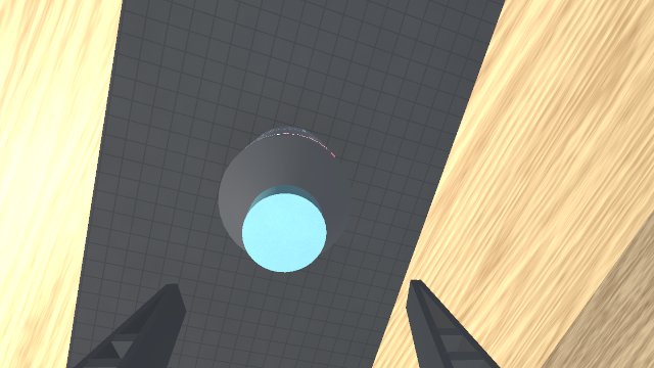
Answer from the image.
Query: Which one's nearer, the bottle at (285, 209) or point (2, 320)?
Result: The bottle at (285, 209)
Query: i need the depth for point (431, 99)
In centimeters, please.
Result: 24.5 cm
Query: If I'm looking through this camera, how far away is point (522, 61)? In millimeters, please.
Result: 246 mm
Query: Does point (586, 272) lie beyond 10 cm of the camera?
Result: Yes
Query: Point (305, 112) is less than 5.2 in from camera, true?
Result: No
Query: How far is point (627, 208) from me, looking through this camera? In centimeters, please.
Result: 28.4 cm
